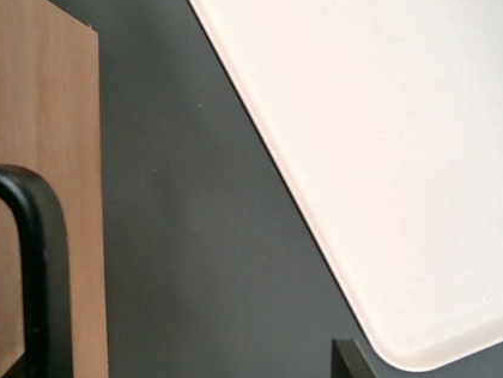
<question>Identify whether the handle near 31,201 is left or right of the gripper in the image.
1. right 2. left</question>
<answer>2</answer>
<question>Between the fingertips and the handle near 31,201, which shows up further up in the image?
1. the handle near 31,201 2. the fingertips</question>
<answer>1</answer>
